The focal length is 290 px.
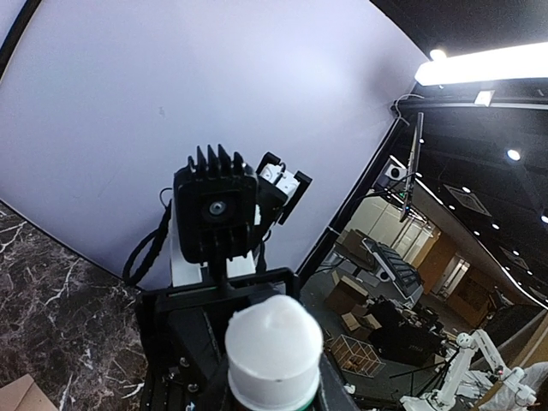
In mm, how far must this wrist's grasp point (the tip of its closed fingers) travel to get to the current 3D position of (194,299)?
74

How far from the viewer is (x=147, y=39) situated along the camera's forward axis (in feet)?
1.868

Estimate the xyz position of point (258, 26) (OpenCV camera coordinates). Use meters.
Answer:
(-0.020, -0.420, 0.599)

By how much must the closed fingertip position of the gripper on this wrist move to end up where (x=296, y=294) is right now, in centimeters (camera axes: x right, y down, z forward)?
(1.7, 0.2, 9.1)

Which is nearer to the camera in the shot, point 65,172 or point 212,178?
point 212,178

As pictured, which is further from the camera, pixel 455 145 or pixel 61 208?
pixel 455 145

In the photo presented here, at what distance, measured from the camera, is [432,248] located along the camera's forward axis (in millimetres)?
4985

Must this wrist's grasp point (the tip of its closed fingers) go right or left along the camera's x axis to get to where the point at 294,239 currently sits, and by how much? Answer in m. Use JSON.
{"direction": "right", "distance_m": 0.070}

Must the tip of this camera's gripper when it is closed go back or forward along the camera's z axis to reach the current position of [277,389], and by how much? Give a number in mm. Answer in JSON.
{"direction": "back", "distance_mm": 37}

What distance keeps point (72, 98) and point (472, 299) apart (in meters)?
6.177

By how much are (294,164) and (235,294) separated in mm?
567

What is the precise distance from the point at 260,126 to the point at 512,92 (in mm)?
527

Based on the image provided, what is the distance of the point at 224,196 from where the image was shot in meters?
0.127

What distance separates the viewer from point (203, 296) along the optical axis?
6.11 inches

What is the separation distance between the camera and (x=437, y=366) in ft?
10.154

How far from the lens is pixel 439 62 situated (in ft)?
1.551

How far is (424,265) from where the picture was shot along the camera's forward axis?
4.988 metres

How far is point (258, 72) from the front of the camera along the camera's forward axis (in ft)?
2.066

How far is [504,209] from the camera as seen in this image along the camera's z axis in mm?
3728

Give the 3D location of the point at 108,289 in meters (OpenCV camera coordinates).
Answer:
(-0.353, 0.185, 0.573)

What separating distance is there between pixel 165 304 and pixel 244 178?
8.1 centimetres

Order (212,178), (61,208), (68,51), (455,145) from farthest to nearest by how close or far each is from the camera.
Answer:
(455,145), (61,208), (68,51), (212,178)

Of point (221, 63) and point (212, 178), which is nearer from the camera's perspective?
point (212, 178)

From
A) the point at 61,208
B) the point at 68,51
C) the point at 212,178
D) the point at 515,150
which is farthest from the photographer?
the point at 515,150

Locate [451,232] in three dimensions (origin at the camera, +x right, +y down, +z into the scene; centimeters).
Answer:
(360.7, 50.1, 494.8)

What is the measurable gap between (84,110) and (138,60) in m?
0.177

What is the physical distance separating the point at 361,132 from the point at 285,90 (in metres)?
0.220
